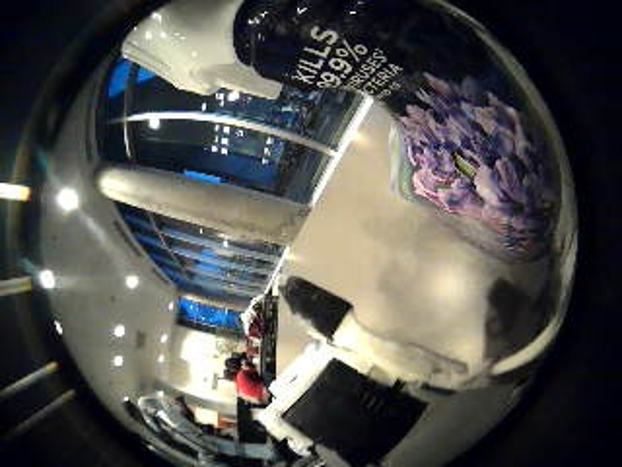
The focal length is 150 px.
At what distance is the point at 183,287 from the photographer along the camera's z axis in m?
4.66

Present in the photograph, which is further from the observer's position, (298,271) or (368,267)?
(298,271)

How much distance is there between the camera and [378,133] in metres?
0.28

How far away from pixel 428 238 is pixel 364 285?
5.20 inches

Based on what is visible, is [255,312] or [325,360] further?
[255,312]

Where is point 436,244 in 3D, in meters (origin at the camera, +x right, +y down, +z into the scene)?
(0.145, 0.016, 0.136)

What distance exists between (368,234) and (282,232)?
149.4 centimetres

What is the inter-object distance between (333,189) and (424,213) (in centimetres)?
32.2

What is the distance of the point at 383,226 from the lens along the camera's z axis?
22.6 cm

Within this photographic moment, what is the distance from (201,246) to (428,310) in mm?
4396

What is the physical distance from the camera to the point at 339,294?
296mm

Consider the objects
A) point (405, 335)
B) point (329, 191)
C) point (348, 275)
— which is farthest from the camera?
point (329, 191)

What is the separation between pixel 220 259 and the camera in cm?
355.0

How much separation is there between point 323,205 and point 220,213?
1400mm

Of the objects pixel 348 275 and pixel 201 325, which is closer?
pixel 348 275

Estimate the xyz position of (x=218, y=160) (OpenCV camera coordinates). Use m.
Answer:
(-1.962, -1.497, 2.644)

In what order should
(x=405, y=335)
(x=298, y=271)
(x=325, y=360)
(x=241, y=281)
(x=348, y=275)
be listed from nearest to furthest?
(x=405, y=335) → (x=325, y=360) → (x=348, y=275) → (x=298, y=271) → (x=241, y=281)

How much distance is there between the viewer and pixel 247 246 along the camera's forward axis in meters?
3.33

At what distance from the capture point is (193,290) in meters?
4.78

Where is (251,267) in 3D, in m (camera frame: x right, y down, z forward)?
(-1.599, 1.017, 3.792)

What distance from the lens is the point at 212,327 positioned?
15.902 ft

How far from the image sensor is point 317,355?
203 mm

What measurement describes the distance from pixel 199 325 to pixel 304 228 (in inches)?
292.78
